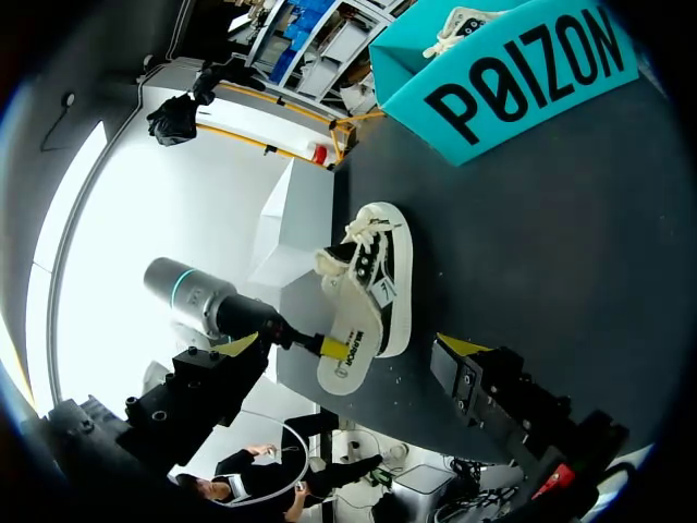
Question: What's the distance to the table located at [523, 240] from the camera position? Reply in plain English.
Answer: From the lens, the table located at [523, 240] is about 20.4 centimetres away.

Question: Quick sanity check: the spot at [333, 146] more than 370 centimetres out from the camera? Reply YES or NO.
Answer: NO.

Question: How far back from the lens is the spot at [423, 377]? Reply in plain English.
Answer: The spot at [423, 377] lies at roughly 27.6 centimetres from the camera.

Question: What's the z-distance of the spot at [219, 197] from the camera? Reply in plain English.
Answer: The spot at [219, 197] lies at roughly 168.9 centimetres from the camera.

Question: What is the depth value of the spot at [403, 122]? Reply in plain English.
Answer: Along the camera's viewing axis, the spot at [403, 122] is 23.8 centimetres out.

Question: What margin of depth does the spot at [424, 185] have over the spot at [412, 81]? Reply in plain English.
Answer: The range offset of the spot at [424, 185] beyond the spot at [412, 81] is 18.0 centimetres.

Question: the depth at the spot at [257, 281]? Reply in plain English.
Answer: Along the camera's viewing axis, the spot at [257, 281] is 77.3 centimetres out.

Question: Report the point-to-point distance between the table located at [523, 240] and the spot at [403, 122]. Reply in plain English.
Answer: The table located at [523, 240] and the spot at [403, 122] are 19.7 centimetres apart.

